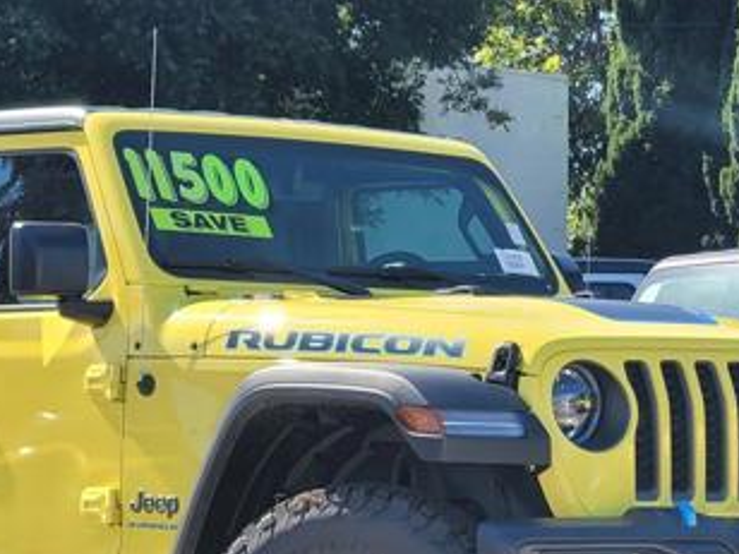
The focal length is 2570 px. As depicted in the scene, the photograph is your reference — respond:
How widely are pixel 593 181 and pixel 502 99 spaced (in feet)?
14.5

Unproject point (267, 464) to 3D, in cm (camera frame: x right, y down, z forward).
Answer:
(-28, 52, 715)

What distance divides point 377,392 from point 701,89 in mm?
34535

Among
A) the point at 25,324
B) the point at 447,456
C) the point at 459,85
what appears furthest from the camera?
the point at 459,85

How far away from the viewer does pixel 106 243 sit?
7.65 meters

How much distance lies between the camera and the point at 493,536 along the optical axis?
6291 millimetres

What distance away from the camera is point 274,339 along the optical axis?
6986 millimetres

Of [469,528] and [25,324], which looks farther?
[25,324]

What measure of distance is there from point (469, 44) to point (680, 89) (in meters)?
8.89

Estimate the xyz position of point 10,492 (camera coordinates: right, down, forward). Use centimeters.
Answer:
(-108, 65, 771)

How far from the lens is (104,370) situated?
7.43 m

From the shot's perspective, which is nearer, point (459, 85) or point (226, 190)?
point (226, 190)

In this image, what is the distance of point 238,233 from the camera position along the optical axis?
7.83 metres

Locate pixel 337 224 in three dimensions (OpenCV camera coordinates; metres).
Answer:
(-0.10, -0.17, 8.07)

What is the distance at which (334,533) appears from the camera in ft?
21.4

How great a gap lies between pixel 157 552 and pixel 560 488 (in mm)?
1324

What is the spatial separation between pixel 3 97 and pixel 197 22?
226cm

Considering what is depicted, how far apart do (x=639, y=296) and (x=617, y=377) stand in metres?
6.61

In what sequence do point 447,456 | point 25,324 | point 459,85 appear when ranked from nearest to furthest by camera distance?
point 447,456
point 25,324
point 459,85

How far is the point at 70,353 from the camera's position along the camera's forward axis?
7569 millimetres

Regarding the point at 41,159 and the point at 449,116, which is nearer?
the point at 41,159

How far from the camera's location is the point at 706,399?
22.6ft

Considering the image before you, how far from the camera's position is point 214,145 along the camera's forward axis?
8.02m
